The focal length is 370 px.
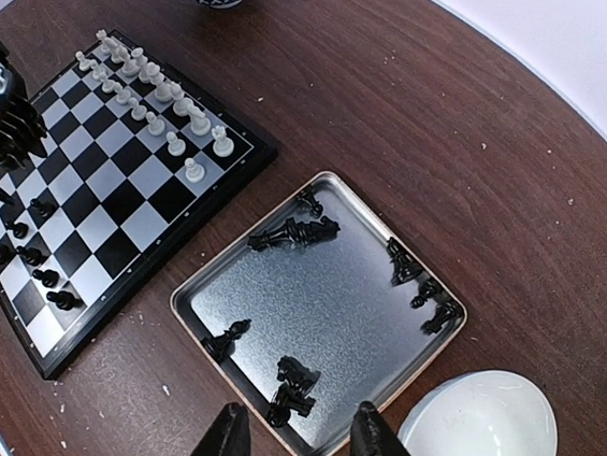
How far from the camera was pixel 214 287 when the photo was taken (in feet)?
0.907

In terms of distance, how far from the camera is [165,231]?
0.904ft

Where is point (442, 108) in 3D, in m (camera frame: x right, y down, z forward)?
(0.142, -0.121, 0.341)

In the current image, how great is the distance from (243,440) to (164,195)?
23.7cm

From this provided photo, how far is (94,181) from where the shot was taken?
290 mm

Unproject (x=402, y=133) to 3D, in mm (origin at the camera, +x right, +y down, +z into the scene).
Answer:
(93, -88, 328)

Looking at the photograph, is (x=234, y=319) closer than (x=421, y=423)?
No

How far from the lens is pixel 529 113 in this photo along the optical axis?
34.5cm

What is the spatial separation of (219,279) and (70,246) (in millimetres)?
136

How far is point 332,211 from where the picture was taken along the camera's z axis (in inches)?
11.73

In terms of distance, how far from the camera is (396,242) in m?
0.282

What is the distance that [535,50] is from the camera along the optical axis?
366mm

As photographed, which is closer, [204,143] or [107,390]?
[107,390]

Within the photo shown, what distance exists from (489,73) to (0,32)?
0.748m

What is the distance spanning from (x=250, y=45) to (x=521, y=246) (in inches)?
13.55

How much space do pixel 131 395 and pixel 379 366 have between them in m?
0.196

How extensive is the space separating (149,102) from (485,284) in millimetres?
348

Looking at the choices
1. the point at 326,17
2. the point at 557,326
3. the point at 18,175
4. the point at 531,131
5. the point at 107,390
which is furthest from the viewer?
the point at 326,17

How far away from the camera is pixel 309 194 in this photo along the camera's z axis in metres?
0.292

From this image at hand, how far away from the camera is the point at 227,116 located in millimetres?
312

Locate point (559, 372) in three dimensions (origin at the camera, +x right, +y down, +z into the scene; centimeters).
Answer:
(22.8, 12.9, 25.3)

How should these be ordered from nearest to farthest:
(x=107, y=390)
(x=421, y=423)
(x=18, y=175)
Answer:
(x=421, y=423) → (x=107, y=390) → (x=18, y=175)

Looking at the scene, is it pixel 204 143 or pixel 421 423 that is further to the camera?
pixel 204 143
